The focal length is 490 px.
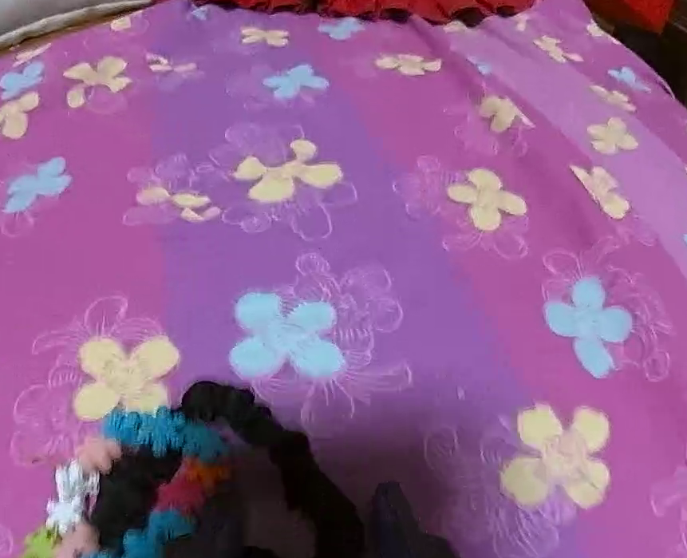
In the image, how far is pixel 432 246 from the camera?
19.1 cm

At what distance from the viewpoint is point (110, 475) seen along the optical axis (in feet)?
0.358

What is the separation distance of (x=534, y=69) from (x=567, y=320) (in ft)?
0.814

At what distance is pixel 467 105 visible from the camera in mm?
276

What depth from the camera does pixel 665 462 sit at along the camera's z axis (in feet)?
0.440

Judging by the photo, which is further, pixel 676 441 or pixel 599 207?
pixel 599 207

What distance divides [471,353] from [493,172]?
0.364 feet

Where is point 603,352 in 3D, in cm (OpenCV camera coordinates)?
(9.7, 2.3, 16.3)

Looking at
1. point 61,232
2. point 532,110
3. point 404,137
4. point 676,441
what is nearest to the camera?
point 676,441

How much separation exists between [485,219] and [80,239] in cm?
17.0

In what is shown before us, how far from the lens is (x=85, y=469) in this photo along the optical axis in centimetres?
11.1

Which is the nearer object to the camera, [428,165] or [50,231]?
[50,231]

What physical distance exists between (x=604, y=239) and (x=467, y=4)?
11.30 inches

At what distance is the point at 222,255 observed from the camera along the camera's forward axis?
0.180m

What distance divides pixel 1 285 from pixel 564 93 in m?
0.355

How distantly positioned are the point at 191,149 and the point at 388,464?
174 mm

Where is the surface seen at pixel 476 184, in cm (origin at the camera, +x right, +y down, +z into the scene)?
(6.2, -4.6, 22.2)

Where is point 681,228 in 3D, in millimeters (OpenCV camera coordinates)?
(187, -37, 226)

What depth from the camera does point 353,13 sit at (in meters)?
0.375

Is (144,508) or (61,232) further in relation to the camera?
(61,232)

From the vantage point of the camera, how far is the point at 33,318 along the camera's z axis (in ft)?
0.508

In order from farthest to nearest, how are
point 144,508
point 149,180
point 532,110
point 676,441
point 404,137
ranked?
point 532,110 → point 404,137 → point 149,180 → point 676,441 → point 144,508

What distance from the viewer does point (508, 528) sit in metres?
0.119
